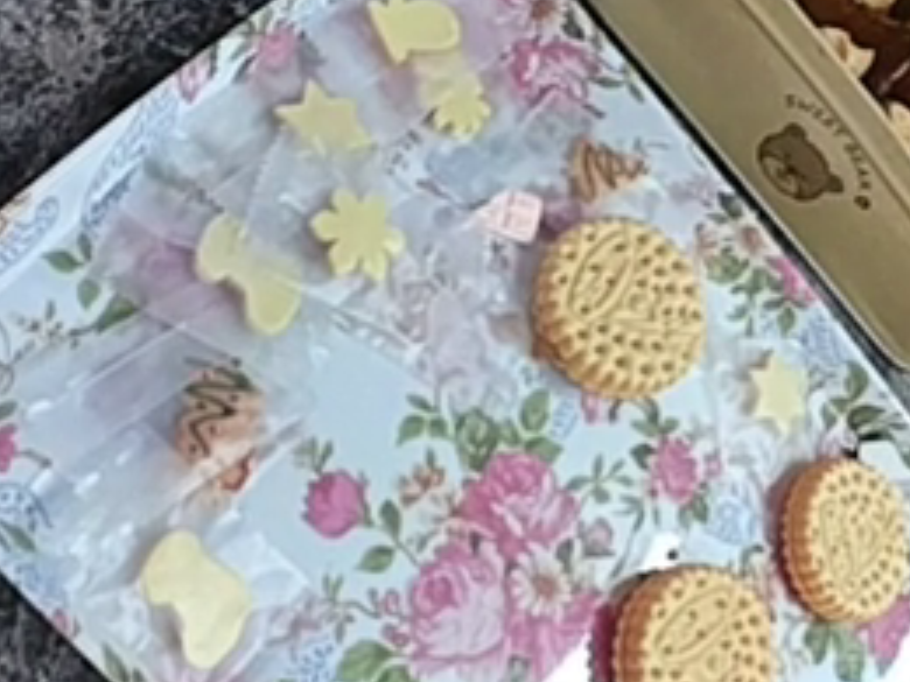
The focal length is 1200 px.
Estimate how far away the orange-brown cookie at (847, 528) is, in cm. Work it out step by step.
True size ~ 4.7 cm
Edges: (847, 459), (847, 620)
Size in pixels = 620 - 459 = 161 px
Distance from the camera = focal length * true size / size in pixels = 1200 * 4.7 / 161 = 35.0 cm
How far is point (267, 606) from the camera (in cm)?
24.6
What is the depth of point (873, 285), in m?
0.369
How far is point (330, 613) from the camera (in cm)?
25.4
